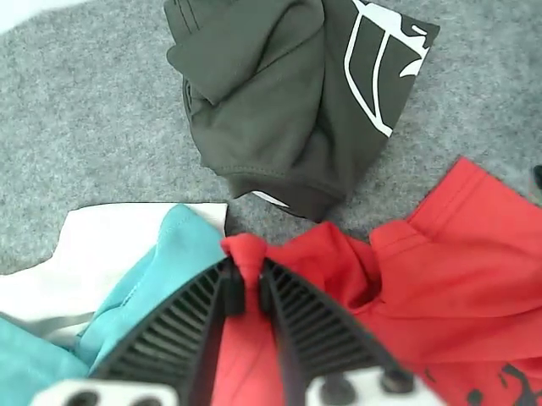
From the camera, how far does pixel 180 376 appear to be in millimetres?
81

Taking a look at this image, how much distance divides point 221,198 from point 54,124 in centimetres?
13.3

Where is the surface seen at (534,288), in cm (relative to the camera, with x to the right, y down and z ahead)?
(12.6, 4.0, 18.2)

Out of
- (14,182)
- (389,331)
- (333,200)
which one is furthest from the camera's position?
(14,182)

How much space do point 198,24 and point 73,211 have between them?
0.476 ft

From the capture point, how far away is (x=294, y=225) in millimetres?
244

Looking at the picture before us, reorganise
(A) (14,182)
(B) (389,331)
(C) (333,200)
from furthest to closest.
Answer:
(A) (14,182) → (C) (333,200) → (B) (389,331)

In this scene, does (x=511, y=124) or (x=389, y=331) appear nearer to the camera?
(x=389, y=331)

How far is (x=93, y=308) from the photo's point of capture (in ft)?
0.753

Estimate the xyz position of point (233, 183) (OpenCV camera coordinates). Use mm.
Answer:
(-22, -12, 226)

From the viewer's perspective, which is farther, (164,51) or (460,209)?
(164,51)

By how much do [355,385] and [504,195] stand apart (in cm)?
18.2

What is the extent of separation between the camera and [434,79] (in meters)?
0.246

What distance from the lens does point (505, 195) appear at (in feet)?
0.693

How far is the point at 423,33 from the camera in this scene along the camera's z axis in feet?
0.772

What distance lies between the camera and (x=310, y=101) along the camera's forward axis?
22.4 centimetres

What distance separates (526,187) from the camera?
23.1 cm

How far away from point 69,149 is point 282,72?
0.159m

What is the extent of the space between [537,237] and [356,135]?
108 mm

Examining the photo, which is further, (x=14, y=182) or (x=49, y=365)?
(x=14, y=182)

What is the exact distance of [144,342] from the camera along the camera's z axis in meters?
0.089

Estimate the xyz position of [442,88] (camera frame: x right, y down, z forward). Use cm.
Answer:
(11.0, -7.4, 24.4)

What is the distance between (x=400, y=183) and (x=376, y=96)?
0.056 m
